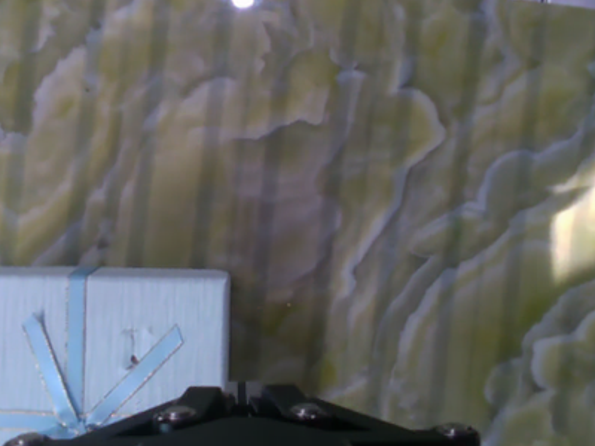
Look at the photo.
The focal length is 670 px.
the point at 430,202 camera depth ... 430 millimetres.
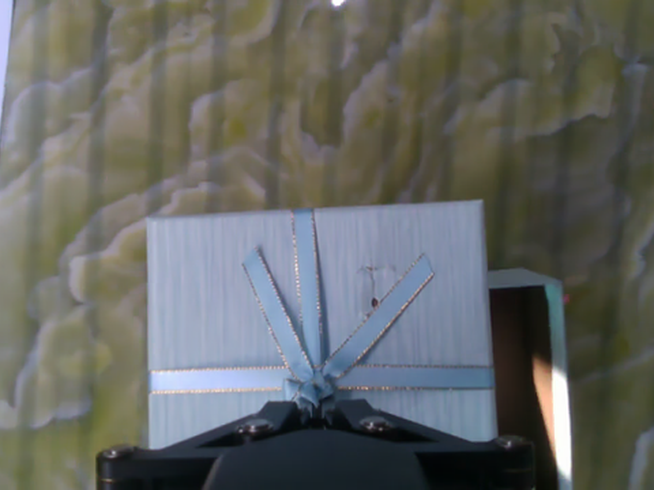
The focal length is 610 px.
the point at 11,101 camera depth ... 411 millimetres.
